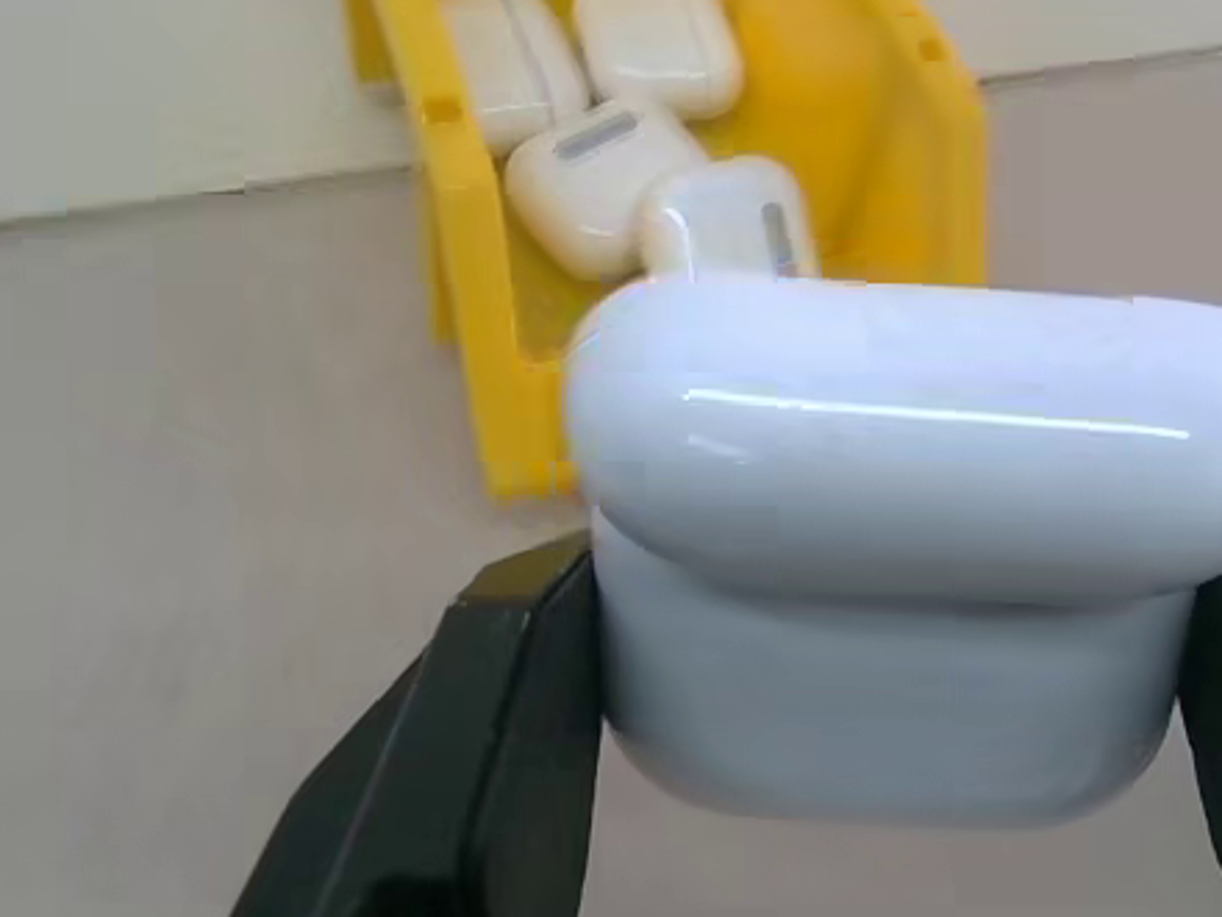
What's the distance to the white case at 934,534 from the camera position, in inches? Approximately 2.8 inches.
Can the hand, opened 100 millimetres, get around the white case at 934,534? yes
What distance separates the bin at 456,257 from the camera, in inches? About 8.3 inches.
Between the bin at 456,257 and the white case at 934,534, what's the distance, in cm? Somewhere around 16.5 centimetres.
